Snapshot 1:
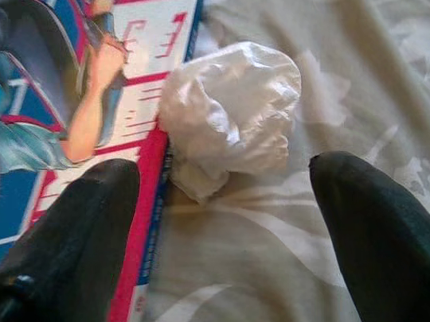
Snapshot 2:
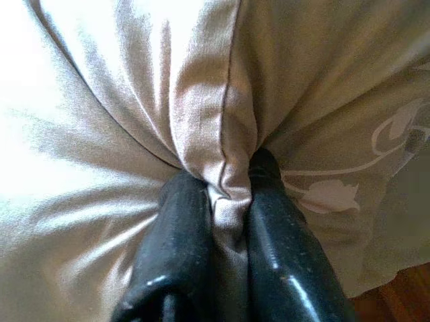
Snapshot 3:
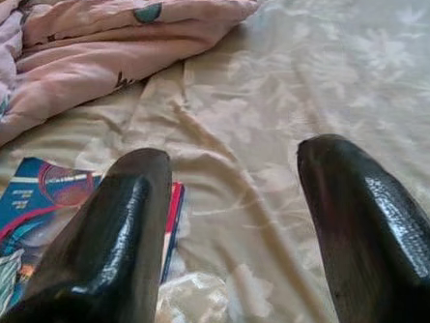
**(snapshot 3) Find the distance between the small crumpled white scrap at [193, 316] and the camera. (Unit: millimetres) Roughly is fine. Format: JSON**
{"answer_mm": 265}

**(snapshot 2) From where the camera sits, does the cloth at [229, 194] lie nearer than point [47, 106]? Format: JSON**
{"answer": true}

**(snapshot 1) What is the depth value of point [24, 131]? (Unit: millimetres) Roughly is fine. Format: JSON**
{"answer_mm": 138}

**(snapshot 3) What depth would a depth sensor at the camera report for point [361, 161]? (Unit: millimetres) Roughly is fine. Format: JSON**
{"answer_mm": 79}

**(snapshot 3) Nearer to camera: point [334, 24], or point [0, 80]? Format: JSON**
{"answer": "point [0, 80]"}

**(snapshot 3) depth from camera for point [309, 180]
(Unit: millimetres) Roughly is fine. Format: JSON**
{"answer_mm": 96}

